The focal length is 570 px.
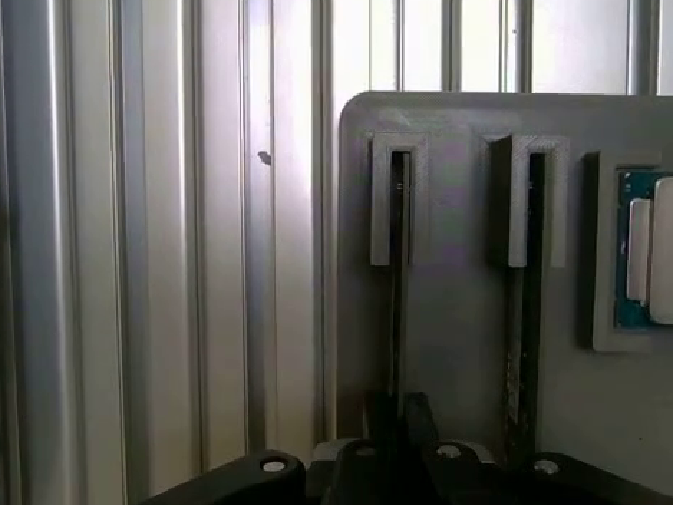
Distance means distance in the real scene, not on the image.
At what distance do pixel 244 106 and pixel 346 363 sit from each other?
8.7 centimetres

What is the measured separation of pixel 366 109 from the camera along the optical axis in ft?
0.548

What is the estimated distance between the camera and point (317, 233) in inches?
7.03

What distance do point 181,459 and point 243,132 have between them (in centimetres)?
10.8

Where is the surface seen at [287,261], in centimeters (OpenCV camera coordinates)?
(-1.5, 0.3, 18.0)

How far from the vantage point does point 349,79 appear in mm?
174

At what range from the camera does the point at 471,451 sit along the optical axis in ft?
0.365

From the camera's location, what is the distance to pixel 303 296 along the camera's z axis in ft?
0.593

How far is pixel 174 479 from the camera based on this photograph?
18.7 cm

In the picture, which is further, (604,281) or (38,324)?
(38,324)

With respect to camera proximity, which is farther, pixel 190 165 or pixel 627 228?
pixel 190 165

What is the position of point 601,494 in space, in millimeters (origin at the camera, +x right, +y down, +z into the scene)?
(43, 39, 90)

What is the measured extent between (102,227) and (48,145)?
0.101 feet

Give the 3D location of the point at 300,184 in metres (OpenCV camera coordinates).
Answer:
(-0.011, -0.021, 0.178)

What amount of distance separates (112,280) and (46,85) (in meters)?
0.065

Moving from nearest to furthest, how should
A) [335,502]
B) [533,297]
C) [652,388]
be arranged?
[335,502], [533,297], [652,388]

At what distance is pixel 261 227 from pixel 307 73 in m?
0.050

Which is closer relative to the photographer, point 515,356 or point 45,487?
point 515,356

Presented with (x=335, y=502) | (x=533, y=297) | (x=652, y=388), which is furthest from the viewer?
(x=652, y=388)

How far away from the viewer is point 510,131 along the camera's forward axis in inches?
6.53

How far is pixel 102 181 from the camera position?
179 millimetres

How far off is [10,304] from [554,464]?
0.166 meters

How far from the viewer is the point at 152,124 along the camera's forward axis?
0.580 feet
